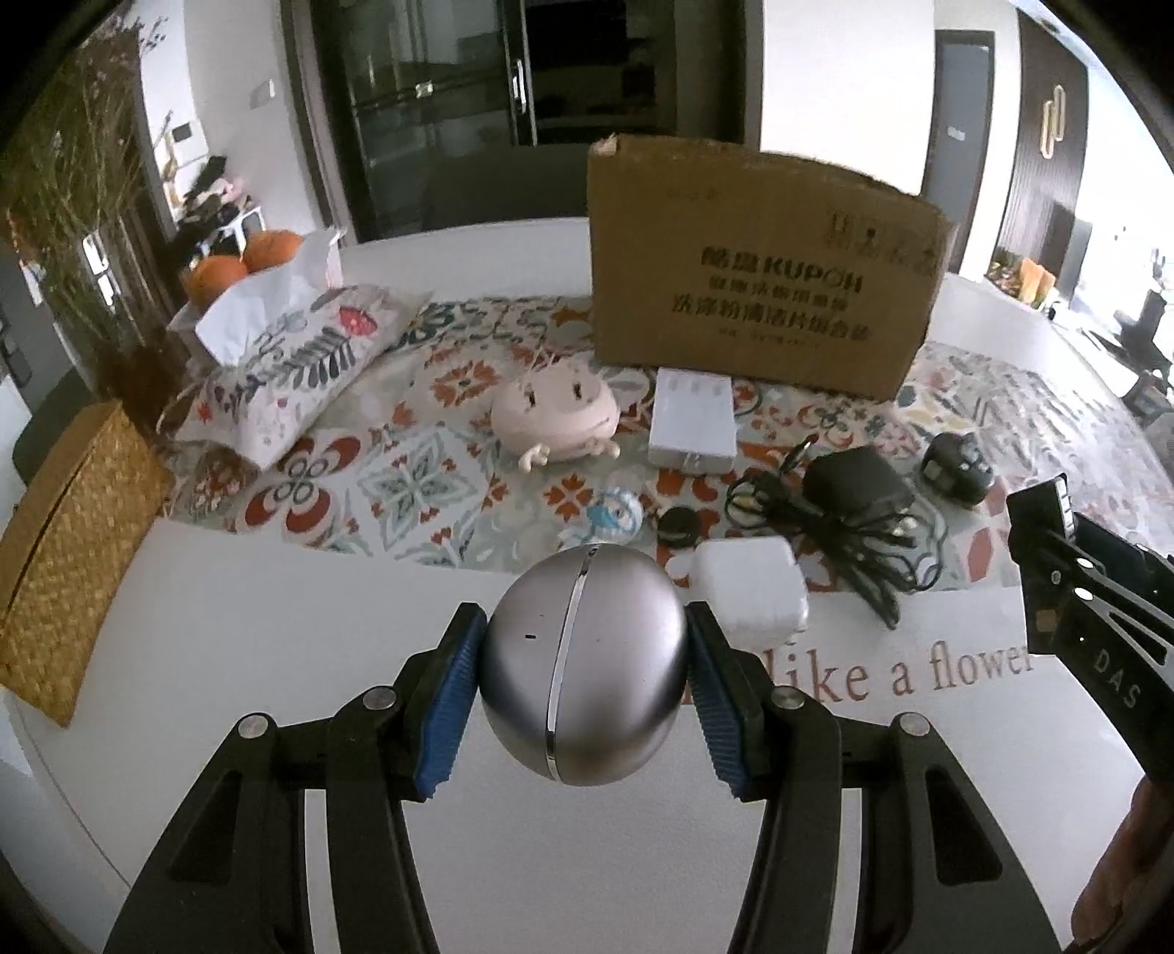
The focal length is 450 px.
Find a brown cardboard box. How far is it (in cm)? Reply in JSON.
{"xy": [760, 285], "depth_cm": 23.8}
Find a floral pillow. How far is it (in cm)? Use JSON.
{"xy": [294, 366], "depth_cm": 26.7}
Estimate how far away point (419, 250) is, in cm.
55.1
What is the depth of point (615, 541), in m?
0.20
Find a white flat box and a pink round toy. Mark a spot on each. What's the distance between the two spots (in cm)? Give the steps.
White flat box: at (694, 425), depth ≈ 24.7 cm
Pink round toy: at (555, 417), depth ≈ 22.7 cm
Gap across the image ≈ 7.7 cm
Depth gap = 24.7 - 22.7 = 2.0 cm
Straight-line distance = sqrt(gap across the image^2 + depth gap^2) = sqrt(7.7^2 + 2.0^2) = 8.0 cm
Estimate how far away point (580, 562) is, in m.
0.11
